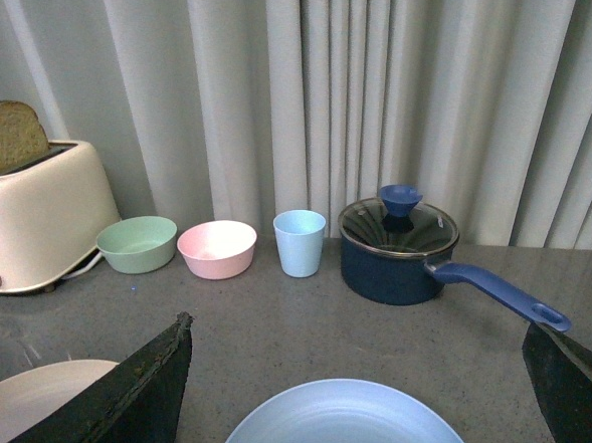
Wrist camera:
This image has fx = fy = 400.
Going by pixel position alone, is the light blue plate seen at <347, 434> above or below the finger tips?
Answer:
Below
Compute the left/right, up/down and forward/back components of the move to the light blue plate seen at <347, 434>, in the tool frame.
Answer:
Right 1.5 cm, down 27.0 cm, forward 15.6 cm
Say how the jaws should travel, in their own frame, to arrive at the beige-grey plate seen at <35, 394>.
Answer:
Left 29.3 cm, down 25.8 cm, forward 18.8 cm
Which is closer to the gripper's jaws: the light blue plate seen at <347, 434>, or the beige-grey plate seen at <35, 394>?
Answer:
The light blue plate
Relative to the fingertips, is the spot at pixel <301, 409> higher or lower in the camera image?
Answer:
Lower
